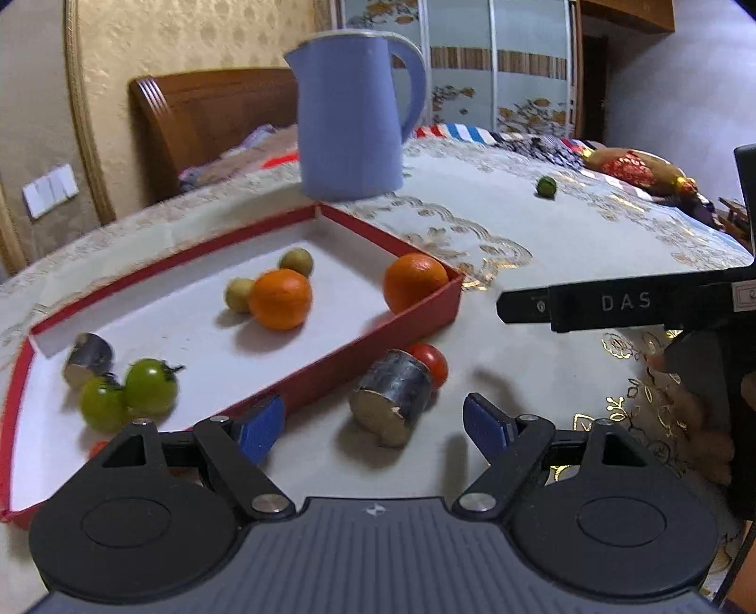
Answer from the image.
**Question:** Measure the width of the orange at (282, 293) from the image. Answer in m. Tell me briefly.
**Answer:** The estimated width of the orange at (282, 293) is 0.042 meters.

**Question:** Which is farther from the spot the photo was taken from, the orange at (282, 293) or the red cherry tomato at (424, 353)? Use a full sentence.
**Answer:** Between the orange at (282, 293) and the red cherry tomato at (424, 353), the object deeper in the scene is the orange.

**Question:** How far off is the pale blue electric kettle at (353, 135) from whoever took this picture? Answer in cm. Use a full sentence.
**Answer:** In camera coordinates, the pale blue electric kettle at (353, 135) has a depth of 41.4 centimeters.

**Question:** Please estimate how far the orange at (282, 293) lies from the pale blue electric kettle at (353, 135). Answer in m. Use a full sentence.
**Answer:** In the real scene, the orange at (282, 293) and the pale blue electric kettle at (353, 135) are separated by 0.292 meters, point to point.

